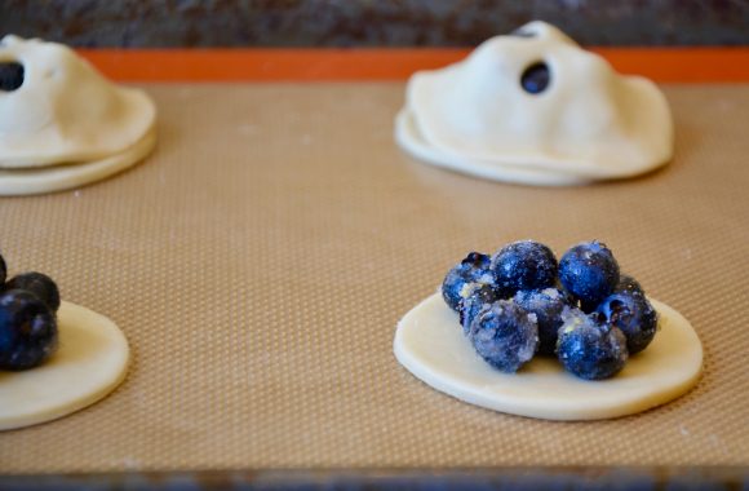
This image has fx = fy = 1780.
> is the blueberry seen at x=590, y=345 thinner than 4 cm across
(Y/N)
Y.
> How long do you think the sealed hand pie seen at x=535, y=113 is? Round it.
8 cm.
> Which would the camera see as farther away: the sealed hand pie seen at x=535, y=113 or the pile of blueberry seen at x=550, y=308?
The sealed hand pie.
> Could you tell me how long the raw pastry dough seen at x=546, y=376 is in the real world? Round it.
7 cm.
> Compute the real length of the unbaked hand pie seen at x=549, y=336. Round it.
7 cm.
